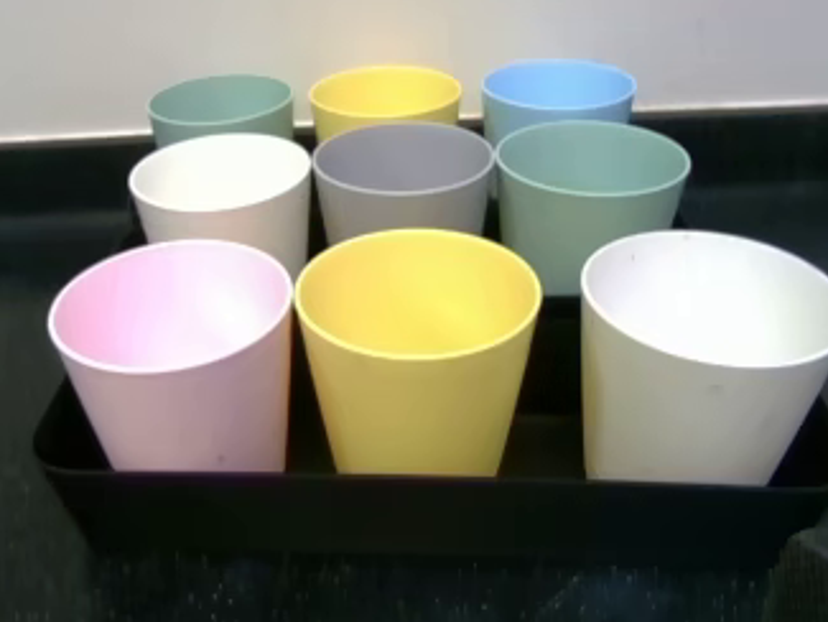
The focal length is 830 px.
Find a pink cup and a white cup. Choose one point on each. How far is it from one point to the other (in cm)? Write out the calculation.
Pink cup: pixel (166, 325), depth ≈ 29.1 cm
White cup: pixel (717, 317), depth ≈ 27.3 cm
Offset across the image ≈ 18.6 cm
Depth offset = 29.1 - 27.3 = 1.8 cm
Straight-line distance = √(offset across the image² + depth offset²) = √(18.6² + 1.8²) = 18.7 cm
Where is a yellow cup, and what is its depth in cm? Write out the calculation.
Position in the image: (416, 299)
Edge pixels: (415, 471), (420, 229)
Span in pixels = √((420 - 415)² + (471 - 229)²) = 242 px
Real span ≈ 8.3 cm
Depth = focal length × real span / span in pixels = 830 × 8.3 / 242 = 28.5 cm
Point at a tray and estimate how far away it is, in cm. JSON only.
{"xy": [531, 513], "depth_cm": 26.8}
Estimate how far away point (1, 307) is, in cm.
43.5
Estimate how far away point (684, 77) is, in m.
0.471
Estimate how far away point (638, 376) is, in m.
0.238
